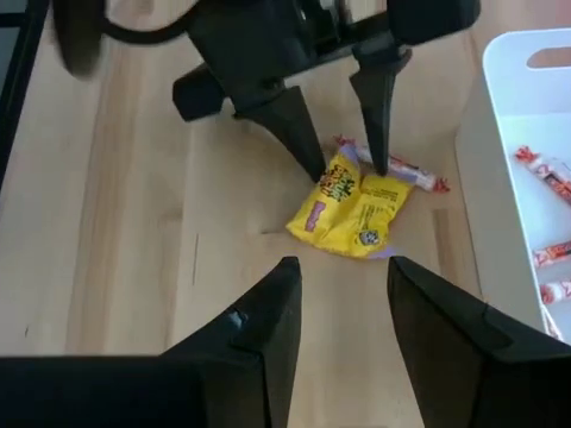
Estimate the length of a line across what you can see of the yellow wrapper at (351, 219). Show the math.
Actual span: about 5.9 cm
Edges: (331, 251), (379, 177)
Span in the image = sqrt((379 - 331)^2 + (251 - 177)^2) = 88 px
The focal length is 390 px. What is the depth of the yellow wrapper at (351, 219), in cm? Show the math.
Distance from the camera = focal length * actual span / span in the image = 390 * 5.9 / 88 = 26.1 cm
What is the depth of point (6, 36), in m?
0.337
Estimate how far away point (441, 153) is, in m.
0.287
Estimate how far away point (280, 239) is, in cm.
26.8
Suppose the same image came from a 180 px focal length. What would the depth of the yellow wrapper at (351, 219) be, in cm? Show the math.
Distance from the camera = focal length * actual span / span in the image = 180 * 5.9 / 88 = 12.1 cm
